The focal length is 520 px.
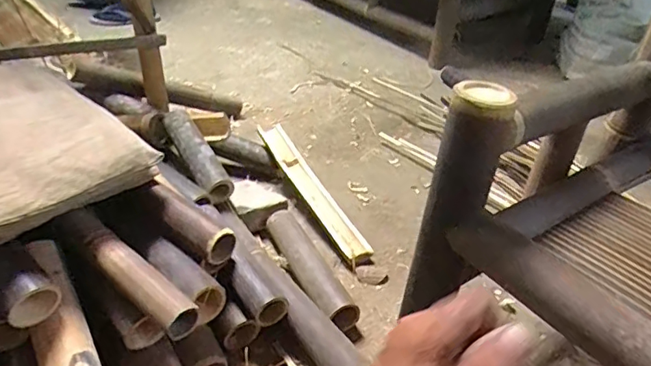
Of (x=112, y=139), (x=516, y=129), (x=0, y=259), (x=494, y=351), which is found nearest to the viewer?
(x=494, y=351)

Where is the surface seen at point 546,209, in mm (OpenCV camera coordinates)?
(300, 37, 707)

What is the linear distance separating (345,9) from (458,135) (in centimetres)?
205.4

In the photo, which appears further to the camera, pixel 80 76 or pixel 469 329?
pixel 80 76

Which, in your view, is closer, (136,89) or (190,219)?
(190,219)

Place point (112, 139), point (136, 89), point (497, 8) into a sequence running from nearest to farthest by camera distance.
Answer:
point (112, 139) → point (136, 89) → point (497, 8)

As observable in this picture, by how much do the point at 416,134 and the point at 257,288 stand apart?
87.3 centimetres

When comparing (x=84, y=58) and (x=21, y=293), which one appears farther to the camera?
(x=84, y=58)

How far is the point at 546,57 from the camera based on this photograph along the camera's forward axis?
2423 millimetres

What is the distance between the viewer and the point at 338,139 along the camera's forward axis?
1516 millimetres

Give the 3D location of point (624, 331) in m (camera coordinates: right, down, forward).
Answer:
(0.300, 0.149, 0.522)

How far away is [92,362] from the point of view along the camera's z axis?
70.5 centimetres

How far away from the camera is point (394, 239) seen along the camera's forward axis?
114.1cm

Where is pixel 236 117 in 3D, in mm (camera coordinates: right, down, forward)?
(-260, -191, 1527)

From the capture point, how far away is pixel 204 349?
2.733 ft

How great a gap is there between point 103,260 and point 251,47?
1.464m

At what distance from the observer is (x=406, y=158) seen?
142.0 centimetres

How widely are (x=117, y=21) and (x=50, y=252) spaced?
1.549 meters

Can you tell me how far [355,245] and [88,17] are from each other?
5.746 feet

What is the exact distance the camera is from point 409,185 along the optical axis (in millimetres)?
1315

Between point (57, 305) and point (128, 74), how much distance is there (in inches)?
30.31

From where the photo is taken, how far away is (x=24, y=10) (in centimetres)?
232.8

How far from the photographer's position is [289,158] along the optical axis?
122.4 cm
